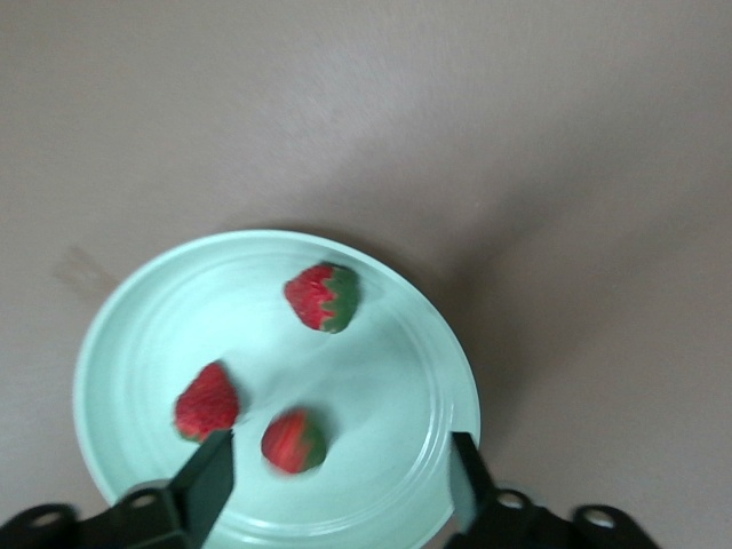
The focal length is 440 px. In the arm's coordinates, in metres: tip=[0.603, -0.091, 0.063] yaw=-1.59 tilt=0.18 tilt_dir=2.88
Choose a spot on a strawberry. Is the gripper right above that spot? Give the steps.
Strawberry: at (207, 406)
Where the gripper would land: (354, 368)
Error right in the picture ≈ -0.070 m
Error up in the picture ≈ -0.011 m
Picture right, in the arm's axes = (cos(yaw), sin(yaw)) = (cos(-1.59), sin(-1.59)) = (-0.019, -1.000)
Picture up, in the arm's axes = (-sin(yaw), cos(yaw)) = (1.000, -0.019)
Move = error right · picture right + error up · picture up = -0.070 · (-0.019, -1.000) + (-0.011) · (1.000, -0.019) = (-0.010, 0.070) m
Target = tip + move = (0.603, -0.091) + (-0.010, 0.070) = (0.593, -0.021) m
Length of the move = √((-0.010)² + 0.070²) = 0.071 m
Lined up (within 0.02 m)? 0.071 ≥ 0.02, so no
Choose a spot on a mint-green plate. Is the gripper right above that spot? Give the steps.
Mint-green plate: at (392, 383)
Where the gripper would land: (354, 368)
Error right in the picture ≈ 0.019 m
Error up in the picture ≈ -0.009 m
Picture right, in the arm's axes = (cos(yaw), sin(yaw)) = (cos(-1.59), sin(-1.59)) = (-0.019, -1.000)
Picture up, in the arm's axes = (-sin(yaw), cos(yaw)) = (1.000, -0.019)
Move = error right · picture right + error up · picture up = 0.019 · (-0.019, -1.000) + (-0.009) · (1.000, -0.019) = (-0.009, -0.019) m
Target = tip + move = (0.603, -0.091) + (-0.009, -0.019) = (0.594, -0.110) m
Length of the move = √((-0.009)² + (-0.019)²) = 0.021 m
Lined up (within 0.02 m)? 0.021 ≥ 0.02, so no
